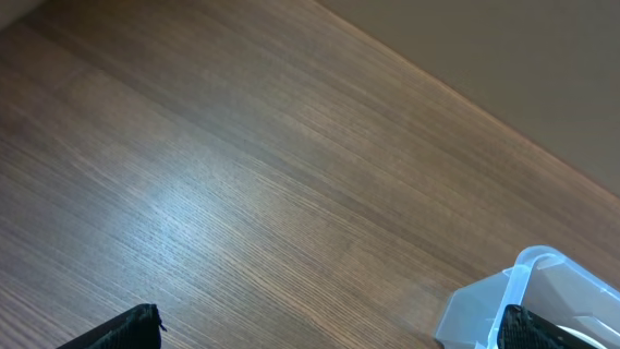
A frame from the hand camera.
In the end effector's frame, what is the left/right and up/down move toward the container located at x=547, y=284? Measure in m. Right: 0.186 m, down: 0.129 m.
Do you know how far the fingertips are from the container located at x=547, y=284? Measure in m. About 0.283 m.
